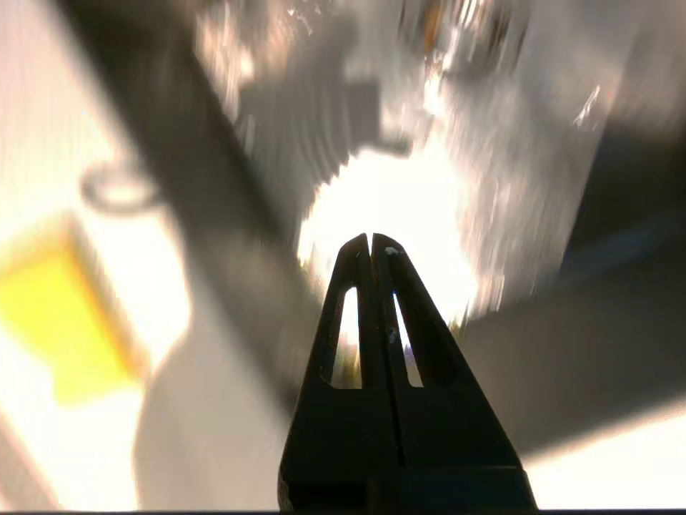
Please estimate how far the sponge at column 58, row 322 lies from point column 391, row 39. I need it in millimeters. Return JSON. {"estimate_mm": 367}
Please estimate how far point column 36, row 207 lies from the bright sink at column 491, row 178. I need it in millimeters. Return JSON. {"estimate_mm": 390}
Please estimate how far point column 601, row 299 lies from point column 510, row 262. I need it in millimeters. Return JSON. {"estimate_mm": 93}
